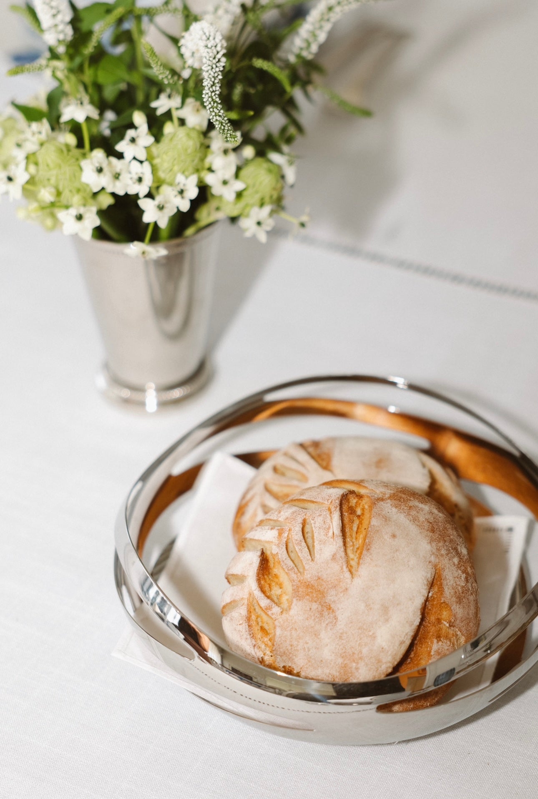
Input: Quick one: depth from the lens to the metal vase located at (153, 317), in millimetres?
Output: 695
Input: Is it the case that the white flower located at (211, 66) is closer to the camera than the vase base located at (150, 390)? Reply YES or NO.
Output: YES
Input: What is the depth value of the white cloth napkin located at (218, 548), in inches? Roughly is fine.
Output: 24
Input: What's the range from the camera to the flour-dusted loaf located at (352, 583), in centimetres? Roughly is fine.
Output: 51
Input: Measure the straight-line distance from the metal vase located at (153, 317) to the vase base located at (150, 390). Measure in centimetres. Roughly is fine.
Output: 6
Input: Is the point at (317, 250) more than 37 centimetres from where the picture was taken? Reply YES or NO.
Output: YES
